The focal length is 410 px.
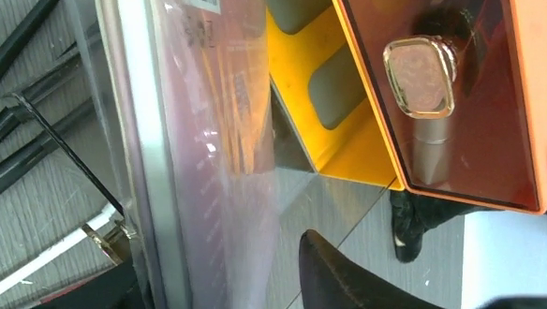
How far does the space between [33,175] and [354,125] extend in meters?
0.228

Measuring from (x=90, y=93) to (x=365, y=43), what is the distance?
0.176 m

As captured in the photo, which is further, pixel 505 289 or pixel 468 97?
pixel 505 289

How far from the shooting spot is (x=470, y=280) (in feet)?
2.162

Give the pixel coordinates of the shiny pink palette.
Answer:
(202, 144)

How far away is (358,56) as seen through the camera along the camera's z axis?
0.207 meters

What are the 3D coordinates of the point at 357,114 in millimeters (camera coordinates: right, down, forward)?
(64, -30, 318)

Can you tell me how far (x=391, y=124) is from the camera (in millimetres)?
222

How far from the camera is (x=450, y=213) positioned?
453 mm

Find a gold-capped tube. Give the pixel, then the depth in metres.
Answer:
(421,79), 0.178 metres

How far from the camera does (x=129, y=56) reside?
2.47 inches

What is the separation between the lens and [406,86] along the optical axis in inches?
7.25

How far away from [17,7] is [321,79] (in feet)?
0.641

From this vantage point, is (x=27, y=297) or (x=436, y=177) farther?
(x=27, y=297)

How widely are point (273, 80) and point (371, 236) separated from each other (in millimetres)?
287

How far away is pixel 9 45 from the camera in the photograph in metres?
0.229

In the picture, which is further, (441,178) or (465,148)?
(441,178)

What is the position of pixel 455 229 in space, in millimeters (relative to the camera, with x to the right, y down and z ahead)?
(272, 114, 616)

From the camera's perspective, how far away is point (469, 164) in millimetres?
206
